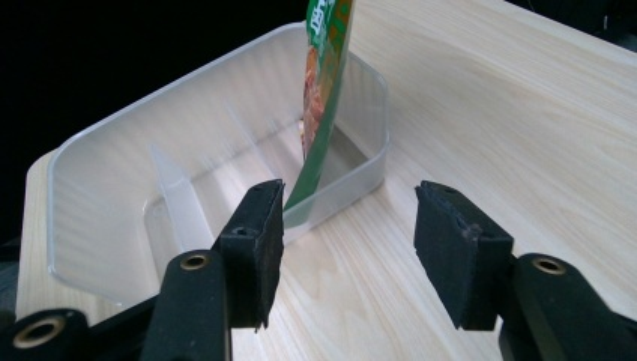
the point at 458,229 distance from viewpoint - 3 in
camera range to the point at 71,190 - 10 in
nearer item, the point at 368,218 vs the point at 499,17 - The point at 368,218
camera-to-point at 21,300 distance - 12 in
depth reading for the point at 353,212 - 11 in
